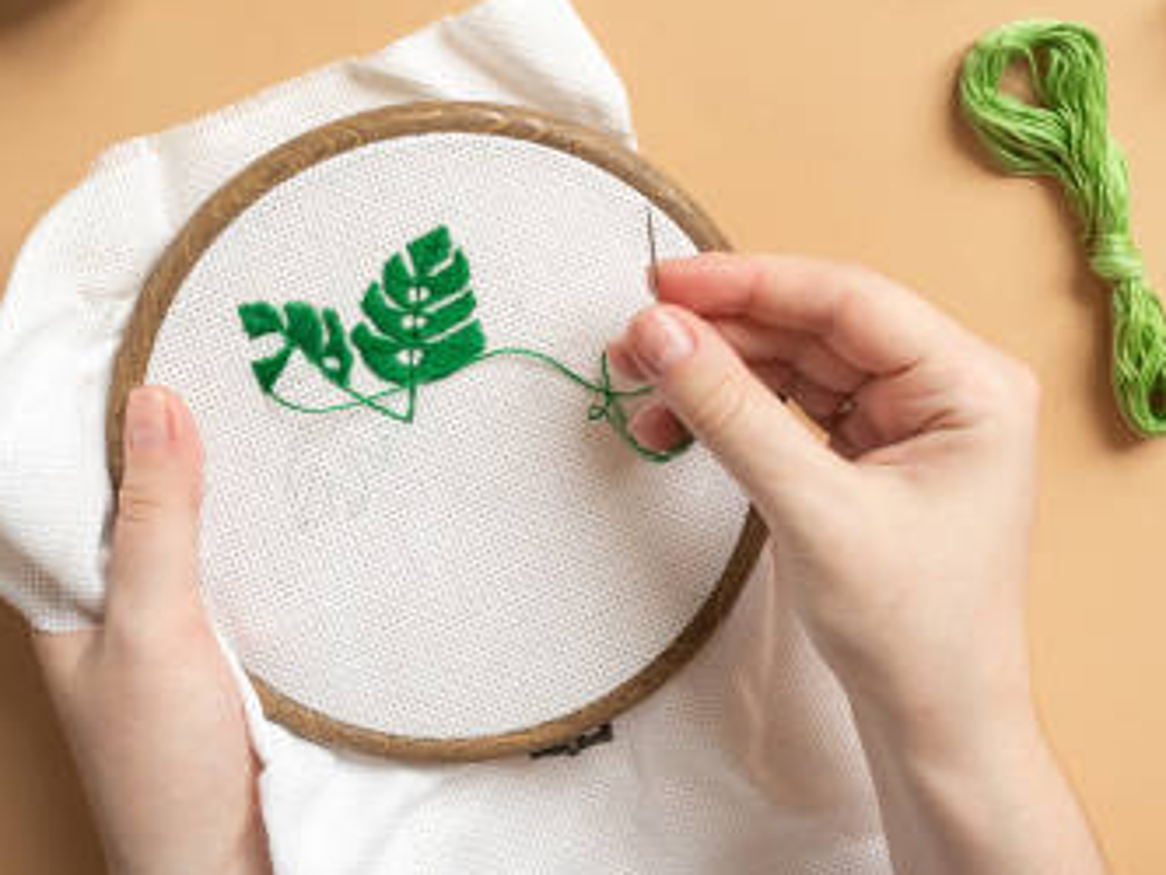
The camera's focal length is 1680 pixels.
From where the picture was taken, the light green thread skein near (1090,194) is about 46.2 centimeters away.
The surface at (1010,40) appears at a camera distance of 46.0 centimeters.
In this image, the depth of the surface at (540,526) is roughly 41.1 centimeters.
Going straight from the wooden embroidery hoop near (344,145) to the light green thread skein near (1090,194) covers 20.5 centimeters.
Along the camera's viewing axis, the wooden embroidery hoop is 40.2 centimeters out.
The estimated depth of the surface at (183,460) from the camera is 39.1 centimeters.
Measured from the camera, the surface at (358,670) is 41.1 centimeters away.
